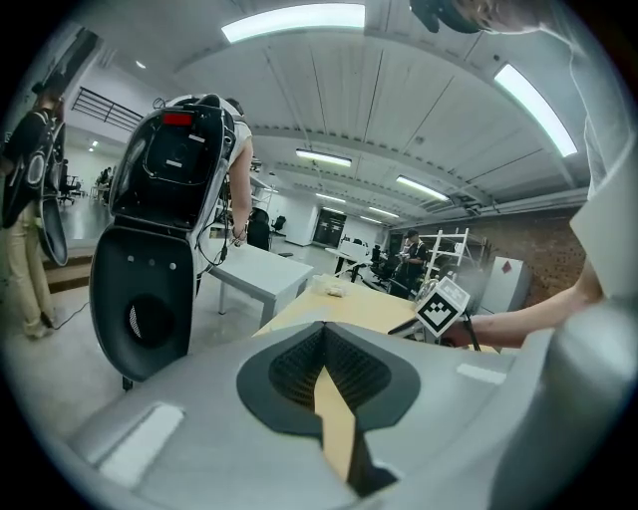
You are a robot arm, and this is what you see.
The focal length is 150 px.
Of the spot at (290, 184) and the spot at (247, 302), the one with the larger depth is the spot at (290, 184).
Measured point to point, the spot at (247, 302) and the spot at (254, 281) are 4.4 ft apart.
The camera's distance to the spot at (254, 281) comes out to 1.9 ft.
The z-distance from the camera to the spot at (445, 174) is 7.2 ft.
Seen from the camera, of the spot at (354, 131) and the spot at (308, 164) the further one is the spot at (308, 164).
